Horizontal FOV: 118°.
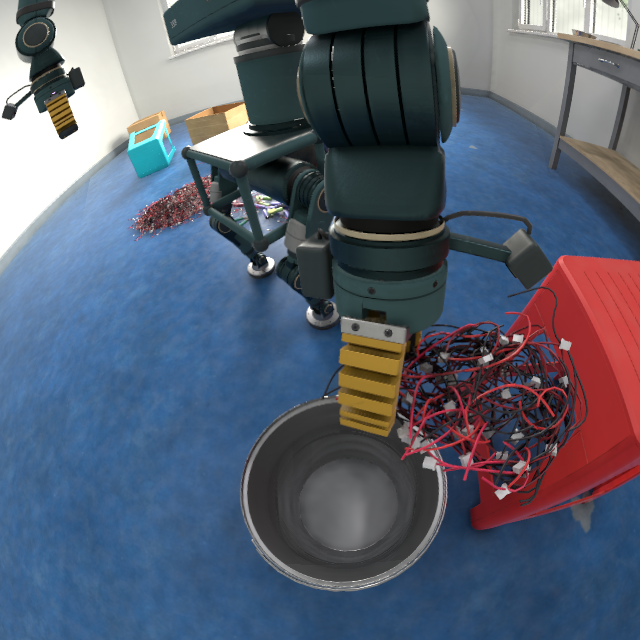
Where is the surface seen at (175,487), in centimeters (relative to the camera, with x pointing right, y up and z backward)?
(-34.4, -39.9, -61.3)

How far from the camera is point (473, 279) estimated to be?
0.91 m

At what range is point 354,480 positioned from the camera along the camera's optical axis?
1.945ft

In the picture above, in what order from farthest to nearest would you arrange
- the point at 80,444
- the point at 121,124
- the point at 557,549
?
the point at 121,124 > the point at 80,444 > the point at 557,549

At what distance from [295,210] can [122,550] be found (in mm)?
893

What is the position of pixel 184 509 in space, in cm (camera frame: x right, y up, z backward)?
(-31.1, -43.5, -57.8)

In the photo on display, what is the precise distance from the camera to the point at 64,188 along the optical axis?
7.449 ft

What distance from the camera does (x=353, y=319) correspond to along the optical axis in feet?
0.56

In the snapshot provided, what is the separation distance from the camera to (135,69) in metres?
2.68

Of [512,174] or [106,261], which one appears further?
[512,174]

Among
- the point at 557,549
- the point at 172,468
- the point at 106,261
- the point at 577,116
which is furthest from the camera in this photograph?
the point at 577,116

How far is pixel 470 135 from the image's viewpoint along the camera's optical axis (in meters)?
1.81

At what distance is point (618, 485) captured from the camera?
0.33 metres

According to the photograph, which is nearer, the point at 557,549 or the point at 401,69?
the point at 401,69

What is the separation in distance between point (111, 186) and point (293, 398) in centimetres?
260.6

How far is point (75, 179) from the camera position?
7.883ft

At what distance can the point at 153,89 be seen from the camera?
296.7 cm

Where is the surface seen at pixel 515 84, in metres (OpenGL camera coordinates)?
(2.128, 2.564, -2.225)

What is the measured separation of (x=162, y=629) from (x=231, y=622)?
0.18 metres

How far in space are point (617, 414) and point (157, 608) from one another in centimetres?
88.8

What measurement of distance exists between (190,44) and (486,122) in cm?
357.3

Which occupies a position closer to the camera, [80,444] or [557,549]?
[557,549]

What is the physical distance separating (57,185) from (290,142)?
10.702 ft
